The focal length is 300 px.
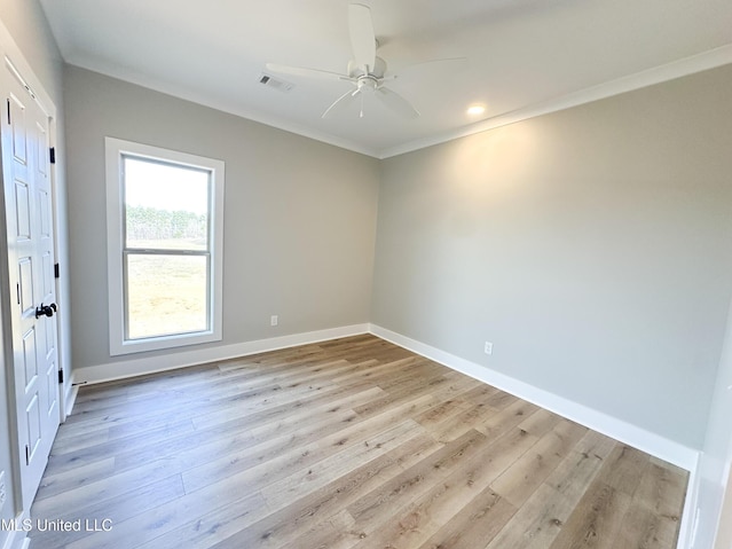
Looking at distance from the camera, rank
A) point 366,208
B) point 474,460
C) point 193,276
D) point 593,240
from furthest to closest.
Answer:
point 366,208 > point 193,276 > point 593,240 > point 474,460

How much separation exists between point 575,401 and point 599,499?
3.12ft

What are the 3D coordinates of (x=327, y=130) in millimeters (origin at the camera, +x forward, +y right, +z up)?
(3643, -481, 1770)

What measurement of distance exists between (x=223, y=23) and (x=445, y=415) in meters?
3.29

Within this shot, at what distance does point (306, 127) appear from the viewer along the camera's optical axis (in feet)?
11.7

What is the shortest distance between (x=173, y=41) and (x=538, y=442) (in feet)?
13.1

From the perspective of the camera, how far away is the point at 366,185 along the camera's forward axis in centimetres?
434

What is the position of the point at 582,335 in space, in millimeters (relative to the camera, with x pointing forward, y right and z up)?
(2525, 1837, -516)

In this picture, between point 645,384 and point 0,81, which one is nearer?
point 0,81

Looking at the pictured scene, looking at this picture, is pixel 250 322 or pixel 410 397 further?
pixel 250 322

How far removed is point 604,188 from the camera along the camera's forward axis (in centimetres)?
239

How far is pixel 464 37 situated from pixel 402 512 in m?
2.84

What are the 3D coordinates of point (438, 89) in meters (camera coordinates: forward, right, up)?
(2.55, 0.62, 1.58)

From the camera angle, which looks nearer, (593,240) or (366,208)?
(593,240)

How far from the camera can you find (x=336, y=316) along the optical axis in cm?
430

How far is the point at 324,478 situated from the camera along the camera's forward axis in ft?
5.76

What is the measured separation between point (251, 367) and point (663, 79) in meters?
4.20

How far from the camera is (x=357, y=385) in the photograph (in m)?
2.93

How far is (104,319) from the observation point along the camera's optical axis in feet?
8.71

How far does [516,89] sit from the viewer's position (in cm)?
249

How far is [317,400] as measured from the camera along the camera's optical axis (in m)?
2.60

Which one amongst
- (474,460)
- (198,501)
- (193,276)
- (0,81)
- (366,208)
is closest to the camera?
(0,81)

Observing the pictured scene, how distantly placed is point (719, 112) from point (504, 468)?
269 centimetres
